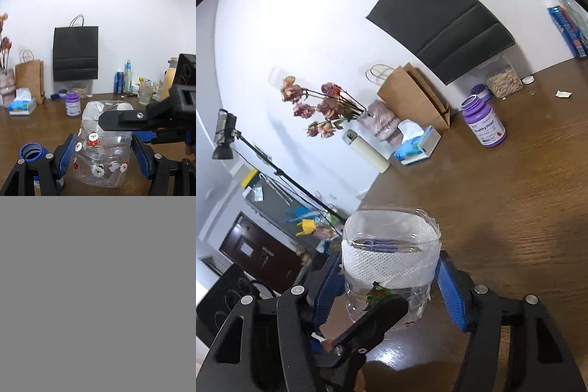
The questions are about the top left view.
[request] How wide must the gripper open to fit around the purple bottle at pixel column 73, row 106?
[reply] Approximately 62 mm.
[request] The purple bottle at pixel column 73, row 106, length end to end?
[reply] Approximately 108 mm.
